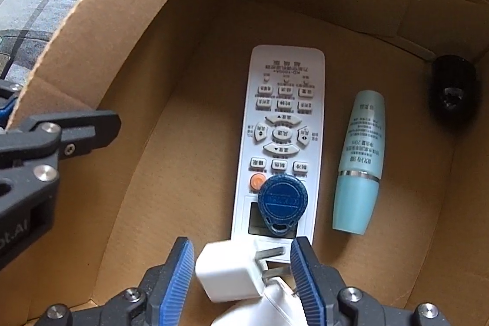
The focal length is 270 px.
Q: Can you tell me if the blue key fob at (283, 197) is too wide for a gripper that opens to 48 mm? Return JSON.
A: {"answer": false}
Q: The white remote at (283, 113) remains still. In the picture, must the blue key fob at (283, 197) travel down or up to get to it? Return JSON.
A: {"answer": "up"}
